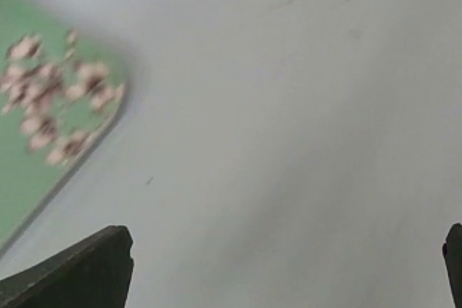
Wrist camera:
Which side edge of the image, right or left, would the green floral tray near (38, 90) reach if pushed sideways along the longest route out? Right.
If a hook dragged the green floral tray near (38, 90) horizontally until it lined up with the picture's centre, would it move right or left? Right.
